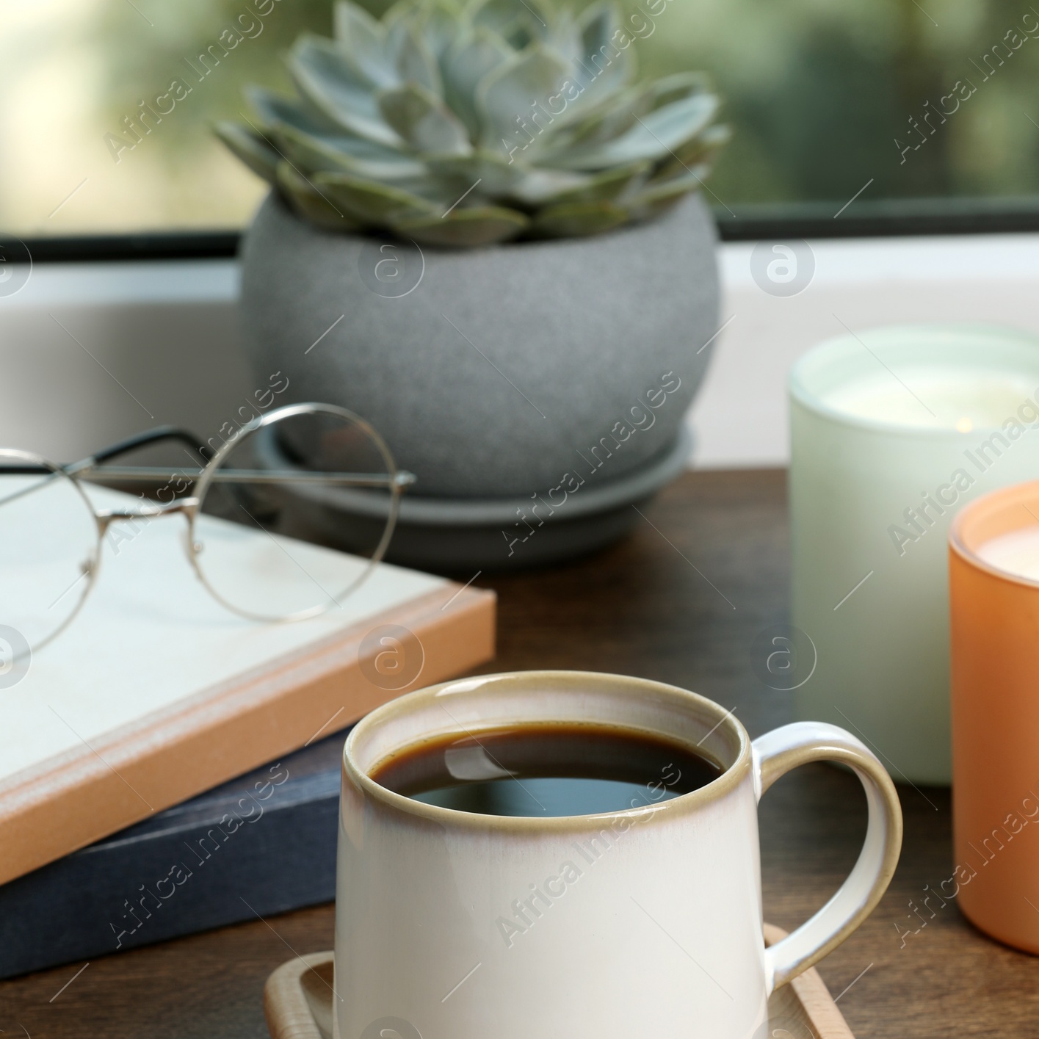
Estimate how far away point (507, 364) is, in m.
1.306
